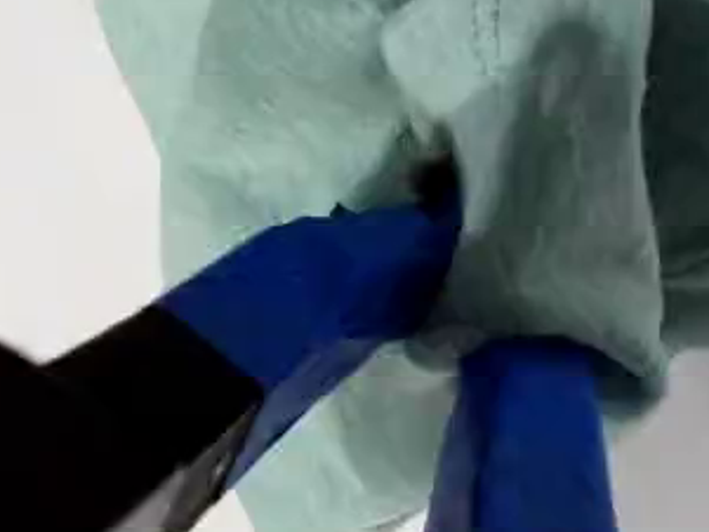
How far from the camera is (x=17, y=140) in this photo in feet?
0.938

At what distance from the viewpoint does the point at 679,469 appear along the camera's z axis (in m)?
0.207

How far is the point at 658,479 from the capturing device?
20.9 centimetres

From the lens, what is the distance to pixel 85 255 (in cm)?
28.0

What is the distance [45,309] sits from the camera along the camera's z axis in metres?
0.292
